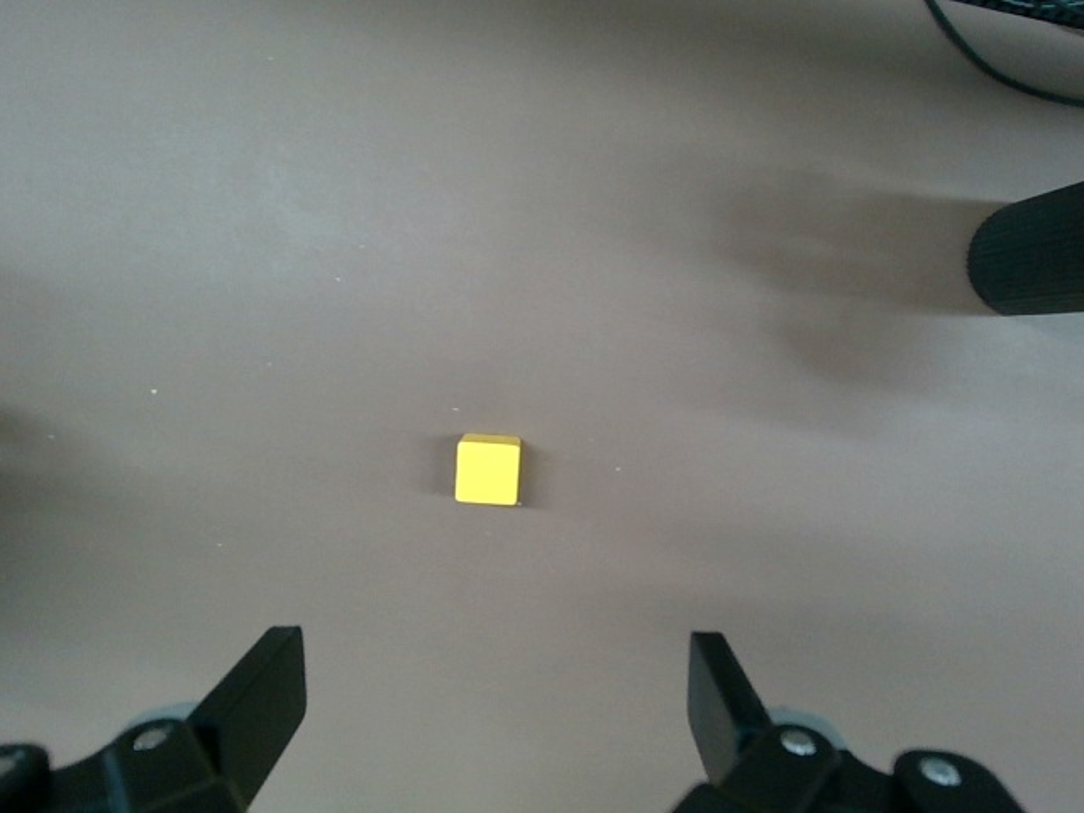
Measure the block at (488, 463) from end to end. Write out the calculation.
True span ≈ 5.6 cm
Edge pixels: (486, 505), (490, 436)
Span in the image = √((490 − 486)² + (505 − 436)²) = 69 px
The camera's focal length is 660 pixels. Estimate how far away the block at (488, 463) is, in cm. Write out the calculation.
Distance = focal length × true span / span in the image = 660 × 5.6 / 69 = 53.6 cm
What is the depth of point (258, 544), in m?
0.590
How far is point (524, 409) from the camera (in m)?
0.576
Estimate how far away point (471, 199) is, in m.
0.558
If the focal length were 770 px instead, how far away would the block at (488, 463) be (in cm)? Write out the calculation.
Distance = focal length × true span / span in the image = 770 × 5.6 / 69 = 62.5 cm
